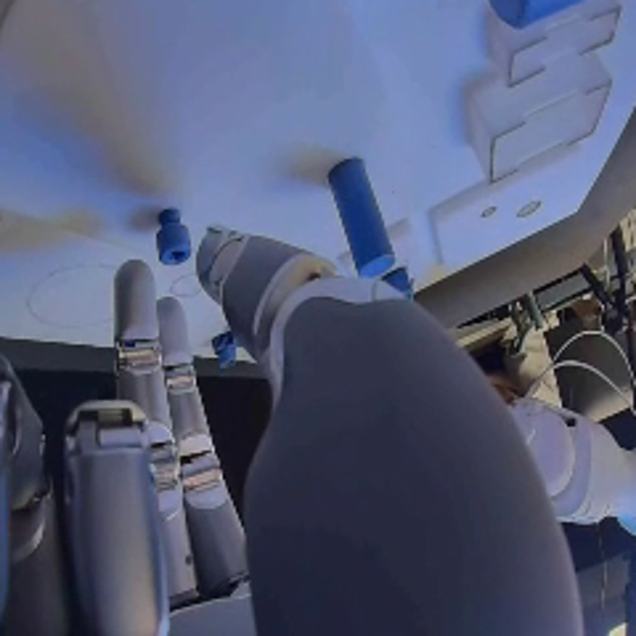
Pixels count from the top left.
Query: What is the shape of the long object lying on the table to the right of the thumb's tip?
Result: A long cylinder.
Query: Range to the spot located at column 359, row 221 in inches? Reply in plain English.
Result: Close to 5.4 in.
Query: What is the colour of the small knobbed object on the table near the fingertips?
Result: The small knobbed object is blue.
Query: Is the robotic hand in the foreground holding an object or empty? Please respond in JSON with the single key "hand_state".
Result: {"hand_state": "empty"}
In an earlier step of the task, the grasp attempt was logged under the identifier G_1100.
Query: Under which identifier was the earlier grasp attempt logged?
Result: The earlier grasp attempt was logged under the identifier G_1100.
